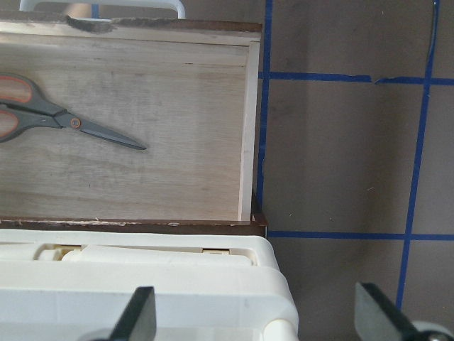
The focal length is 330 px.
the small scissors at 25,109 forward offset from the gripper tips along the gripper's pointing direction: 8.0 in.
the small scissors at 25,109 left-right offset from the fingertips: 9.1 in left.
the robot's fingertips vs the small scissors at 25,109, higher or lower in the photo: Lower.
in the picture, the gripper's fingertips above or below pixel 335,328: Above.
